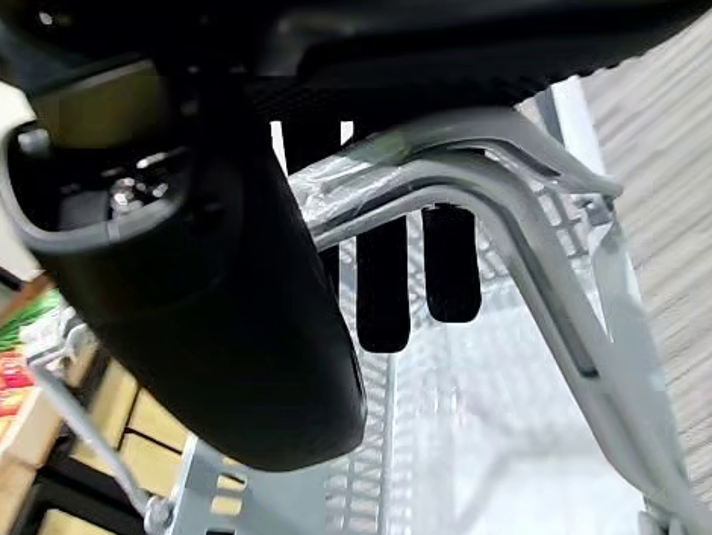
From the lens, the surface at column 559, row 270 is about 0.106 m away.
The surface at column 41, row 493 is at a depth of 0.726 m.
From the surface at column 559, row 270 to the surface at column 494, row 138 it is 0.040 m.
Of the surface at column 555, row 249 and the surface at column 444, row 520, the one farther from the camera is the surface at column 444, row 520.
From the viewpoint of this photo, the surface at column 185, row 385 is 0.067 m away.
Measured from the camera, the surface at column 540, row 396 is 0.357 m away.
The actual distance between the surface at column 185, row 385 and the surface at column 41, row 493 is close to 0.884 m.
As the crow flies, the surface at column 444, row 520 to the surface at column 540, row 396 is 0.119 m.
